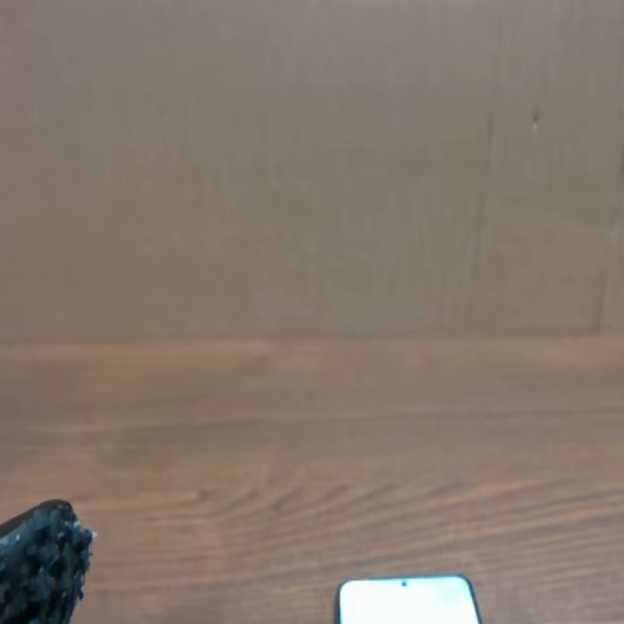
1. Q: in the end effector's frame, how should the end effector translate to align with the phone?
A: right: 1.8 centimeters / down: 20.4 centimeters B: right: 1.8 centimeters / up: 20.4 centimeters
A: right: 1.8 centimeters / down: 20.4 centimeters
